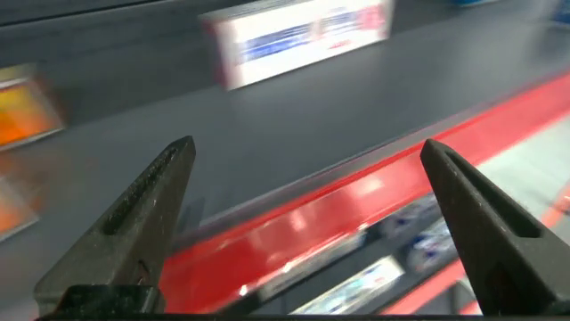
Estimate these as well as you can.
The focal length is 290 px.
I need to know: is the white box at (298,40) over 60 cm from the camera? No
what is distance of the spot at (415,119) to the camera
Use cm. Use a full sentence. Along the camera's viewing axis, the spot at (415,119) is 23 cm out.
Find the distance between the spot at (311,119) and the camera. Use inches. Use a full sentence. Seen from the camera, the spot at (311,119) lies at a depth of 9 in.
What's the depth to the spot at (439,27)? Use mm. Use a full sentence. The estimated depth of the spot at (439,27) from the camera is 360 mm.
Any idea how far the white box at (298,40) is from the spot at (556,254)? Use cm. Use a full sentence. The actual distance between the white box at (298,40) and the spot at (556,254) is close to 26 cm.
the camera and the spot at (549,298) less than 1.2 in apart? No
